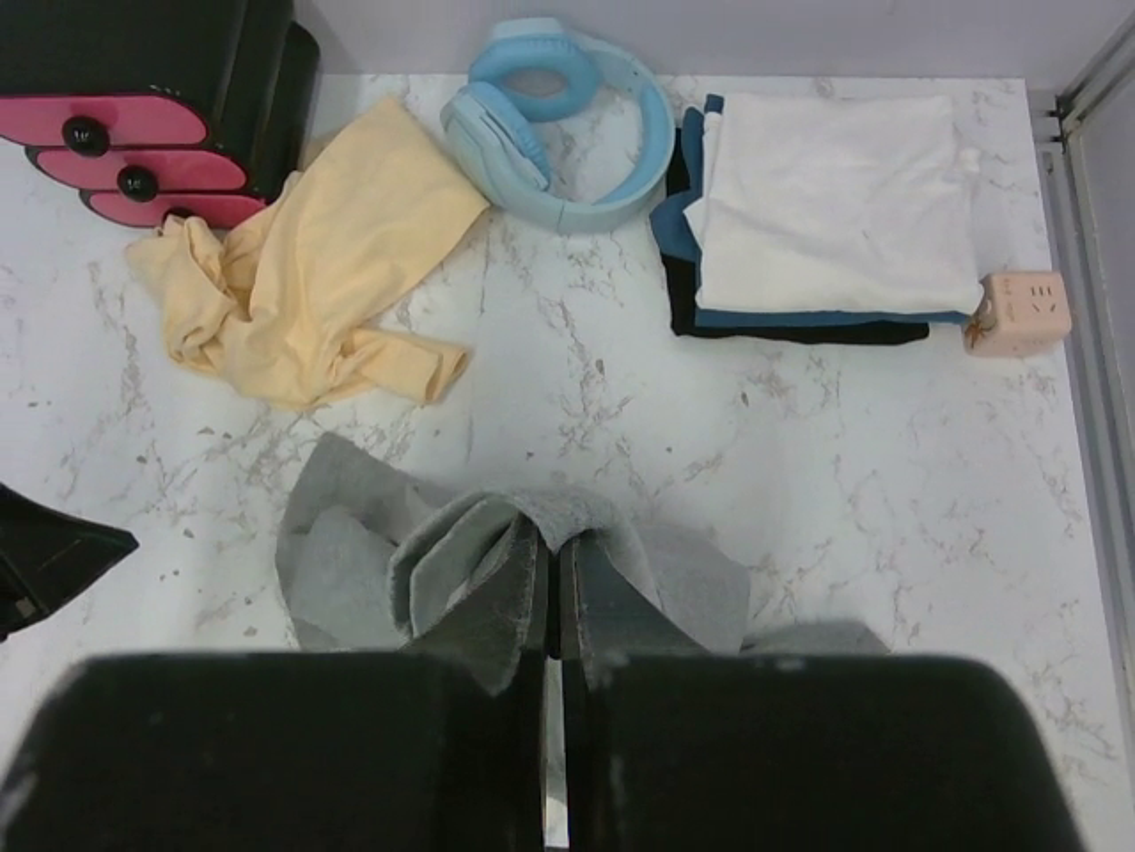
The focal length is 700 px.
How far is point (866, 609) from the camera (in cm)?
54.7
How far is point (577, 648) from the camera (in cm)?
7.8
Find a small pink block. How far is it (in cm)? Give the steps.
Position in the image: (1022, 318)
Endpoints: (1017, 272), (1017, 355)
Apparent span = 355 - 272 = 83 px
Actual span ≈ 7.1 cm
Depth = focal length × actual span / apparent span = 700 × 7.1 / 83 = 59.9 cm
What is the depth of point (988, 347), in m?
0.578
